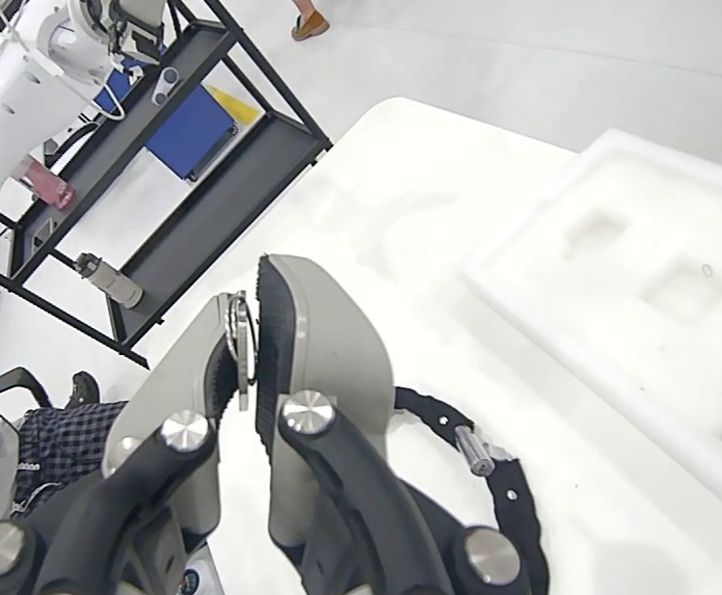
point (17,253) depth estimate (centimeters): 112.9
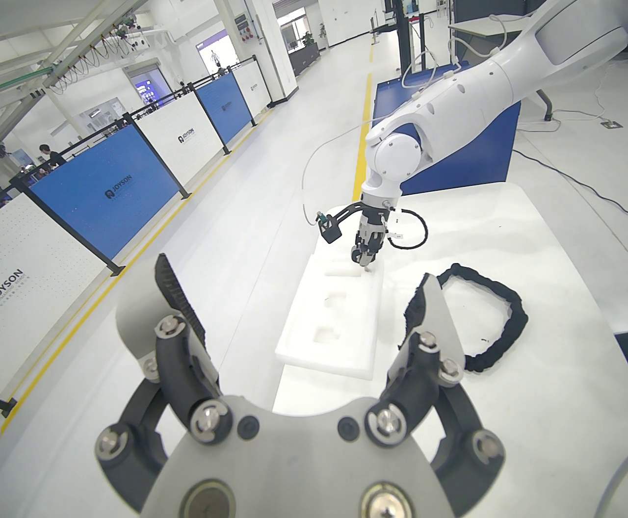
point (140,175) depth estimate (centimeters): 293.0
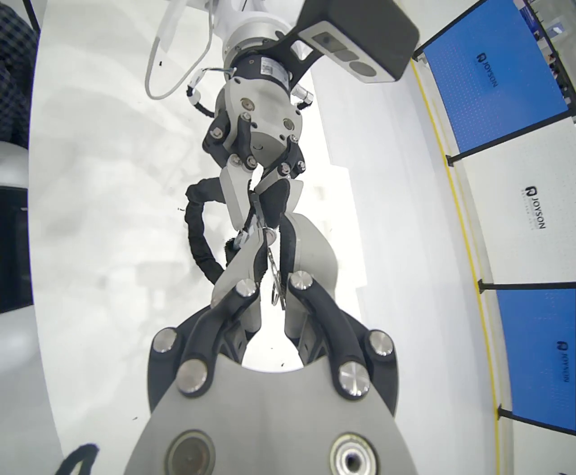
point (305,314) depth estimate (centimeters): 7.9
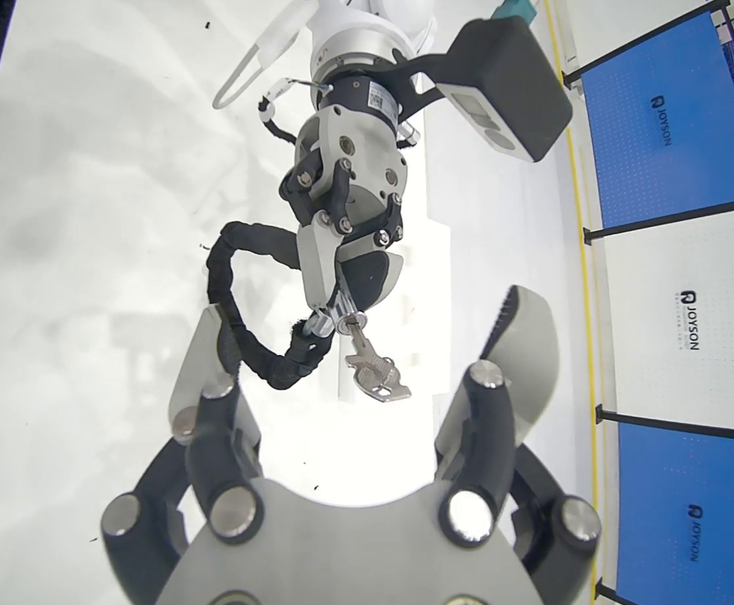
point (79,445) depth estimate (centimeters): 30.0
